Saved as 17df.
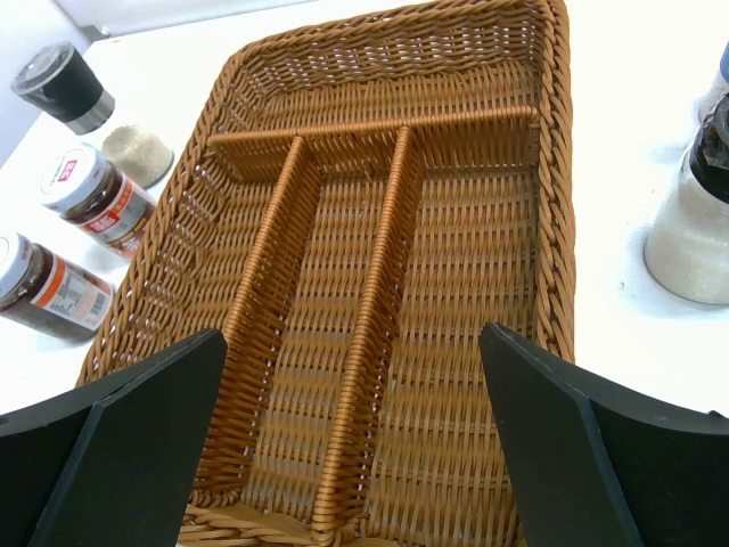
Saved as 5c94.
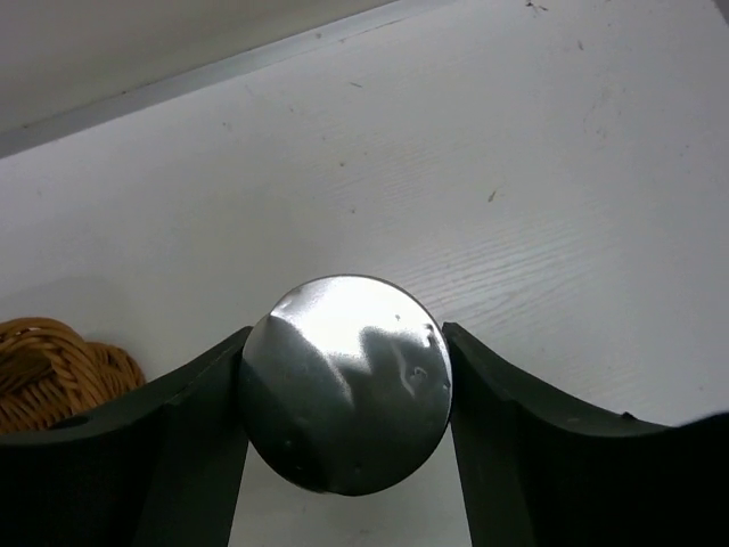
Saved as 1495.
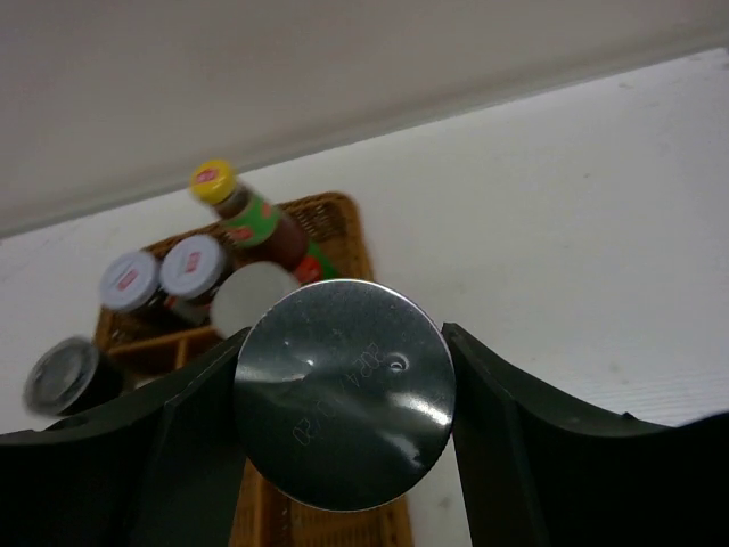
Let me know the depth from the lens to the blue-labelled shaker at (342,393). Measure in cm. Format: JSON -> {"value_cm": 10.9}
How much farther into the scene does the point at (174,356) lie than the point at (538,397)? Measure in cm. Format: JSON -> {"value_cm": 35.9}
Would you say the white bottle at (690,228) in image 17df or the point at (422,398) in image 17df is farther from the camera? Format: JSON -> {"value": "point at (422,398) in image 17df"}
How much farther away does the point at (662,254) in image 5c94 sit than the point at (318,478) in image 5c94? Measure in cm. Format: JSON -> {"value_cm": 16.0}
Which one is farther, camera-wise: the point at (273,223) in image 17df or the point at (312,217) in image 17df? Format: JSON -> {"value": "point at (312,217) in image 17df"}
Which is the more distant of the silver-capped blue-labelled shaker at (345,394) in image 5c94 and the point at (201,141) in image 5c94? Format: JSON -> {"value": "point at (201,141) in image 5c94"}
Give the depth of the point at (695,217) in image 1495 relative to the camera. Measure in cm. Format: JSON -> {"value_cm": 40.3}
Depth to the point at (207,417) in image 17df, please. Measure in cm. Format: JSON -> {"value_cm": 13.2}
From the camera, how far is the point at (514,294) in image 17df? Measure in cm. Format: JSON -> {"value_cm": 27.9}
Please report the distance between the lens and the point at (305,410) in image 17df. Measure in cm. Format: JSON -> {"value_cm": 28.9}
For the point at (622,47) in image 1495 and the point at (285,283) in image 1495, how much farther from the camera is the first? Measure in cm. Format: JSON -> {"value_cm": 22.4}
